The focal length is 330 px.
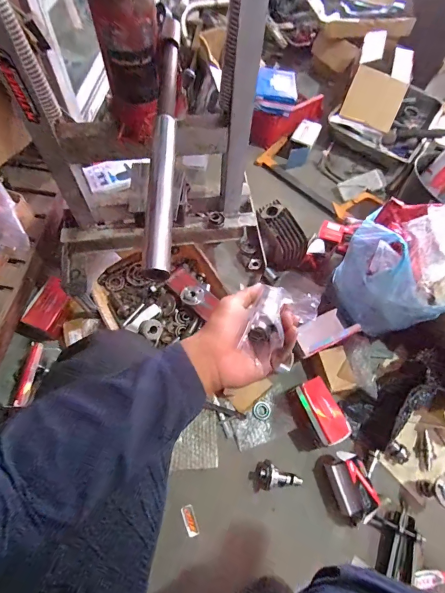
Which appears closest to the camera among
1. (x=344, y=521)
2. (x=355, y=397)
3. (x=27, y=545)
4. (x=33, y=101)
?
(x=27, y=545)

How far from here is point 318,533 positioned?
659 millimetres

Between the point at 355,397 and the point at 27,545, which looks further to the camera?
the point at 355,397

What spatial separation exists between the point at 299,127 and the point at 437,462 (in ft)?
3.279

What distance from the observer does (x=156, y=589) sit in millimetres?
598

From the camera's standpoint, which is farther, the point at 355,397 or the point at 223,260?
the point at 223,260

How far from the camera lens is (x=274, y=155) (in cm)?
107.5

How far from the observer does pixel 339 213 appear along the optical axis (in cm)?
98.0

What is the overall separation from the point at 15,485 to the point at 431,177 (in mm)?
979

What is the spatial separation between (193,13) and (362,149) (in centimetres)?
81.0

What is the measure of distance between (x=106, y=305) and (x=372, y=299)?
0.589 m

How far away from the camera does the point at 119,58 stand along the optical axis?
0.412 metres

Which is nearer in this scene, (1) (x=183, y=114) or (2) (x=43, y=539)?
(2) (x=43, y=539)

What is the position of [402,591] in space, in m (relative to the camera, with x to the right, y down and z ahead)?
(0.171, 0.281, 0.318)

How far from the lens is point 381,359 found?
82.2cm

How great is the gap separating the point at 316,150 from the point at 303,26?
652 mm

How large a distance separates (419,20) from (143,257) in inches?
49.02

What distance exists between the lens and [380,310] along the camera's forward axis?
2.101 feet

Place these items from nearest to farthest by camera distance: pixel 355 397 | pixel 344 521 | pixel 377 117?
1. pixel 344 521
2. pixel 355 397
3. pixel 377 117

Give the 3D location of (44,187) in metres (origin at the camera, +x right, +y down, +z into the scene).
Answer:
(-0.430, -0.265, 0.810)

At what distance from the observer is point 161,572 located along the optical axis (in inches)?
23.99

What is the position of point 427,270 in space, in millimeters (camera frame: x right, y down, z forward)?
(365, -46, 595)

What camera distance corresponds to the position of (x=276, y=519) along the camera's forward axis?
2.200ft
